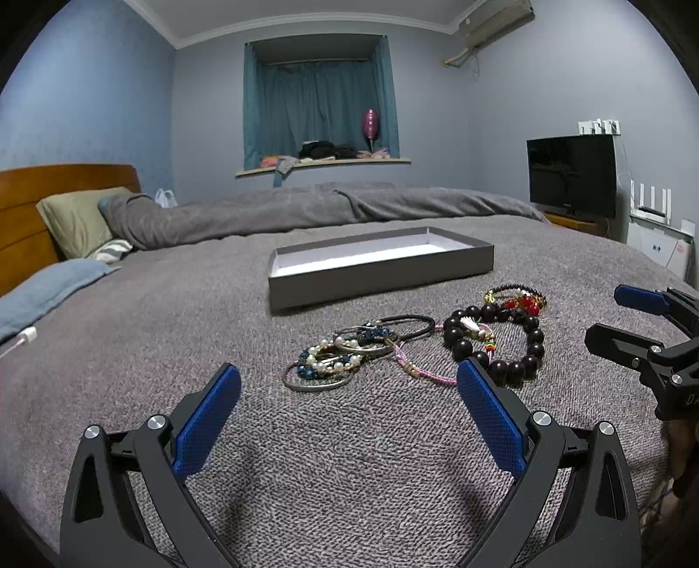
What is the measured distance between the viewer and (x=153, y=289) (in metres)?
0.407

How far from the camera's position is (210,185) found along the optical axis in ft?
6.940

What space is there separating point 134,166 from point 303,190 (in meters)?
1.409

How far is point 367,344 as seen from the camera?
0.205m

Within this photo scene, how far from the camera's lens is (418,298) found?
10.84 inches

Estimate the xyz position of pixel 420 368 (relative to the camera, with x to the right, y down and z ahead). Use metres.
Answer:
(0.046, 0.051, 0.164)

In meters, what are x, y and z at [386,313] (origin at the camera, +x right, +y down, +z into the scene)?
(0.034, 0.023, 0.250)

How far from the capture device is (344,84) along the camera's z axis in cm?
243.3

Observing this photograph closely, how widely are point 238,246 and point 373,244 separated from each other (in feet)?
1.357

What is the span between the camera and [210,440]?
7.3 cm

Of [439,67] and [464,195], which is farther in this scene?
[439,67]

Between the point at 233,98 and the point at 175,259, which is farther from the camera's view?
the point at 233,98

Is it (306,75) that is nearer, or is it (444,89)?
(444,89)

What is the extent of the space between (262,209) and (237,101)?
192.1cm

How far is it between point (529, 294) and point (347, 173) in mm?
2325

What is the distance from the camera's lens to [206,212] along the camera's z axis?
0.921 meters

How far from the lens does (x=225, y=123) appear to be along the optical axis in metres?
1.936

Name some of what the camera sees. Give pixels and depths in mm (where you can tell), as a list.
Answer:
- rolled grey duvet (306, 209): 861 mm
- black hair tie (415, 326)
- dark wooden bead bracelet (520, 345)
- pink cord (422, 373)
- empty grey tray box (379, 280): 295 mm
- TV (572, 175)
